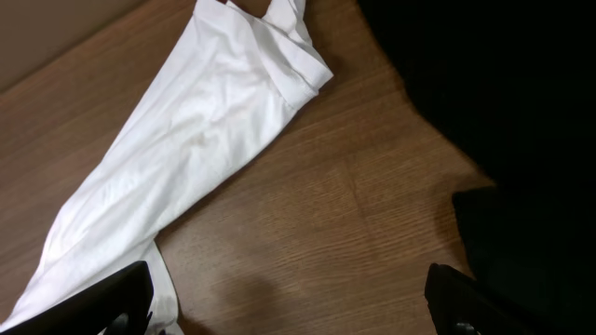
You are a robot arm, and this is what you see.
Question: Is the pixel column number of the black garment at pixel column 494, row 61 lower than that of the image's centre column?
1. no 2. yes
Answer: 1

Question: From the middle of the image, which direction, left or right, should a sideways sweep go so that it reaches the border having never met the black garment at pixel column 494, row 61?
1. right 2. left
Answer: 2

